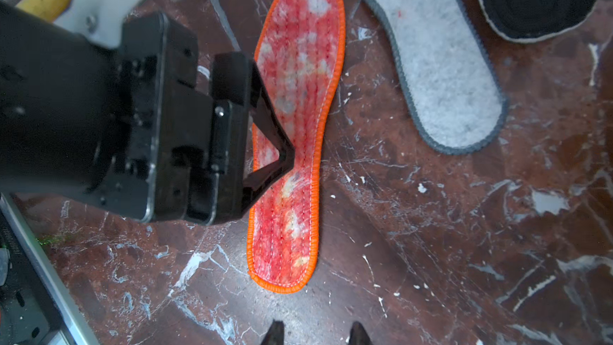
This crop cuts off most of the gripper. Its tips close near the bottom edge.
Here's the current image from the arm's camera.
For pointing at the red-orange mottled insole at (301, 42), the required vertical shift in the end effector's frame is up.
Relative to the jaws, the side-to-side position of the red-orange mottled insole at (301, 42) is 0.4 inches left.
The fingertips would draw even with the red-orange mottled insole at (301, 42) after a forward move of 6.3 inches.
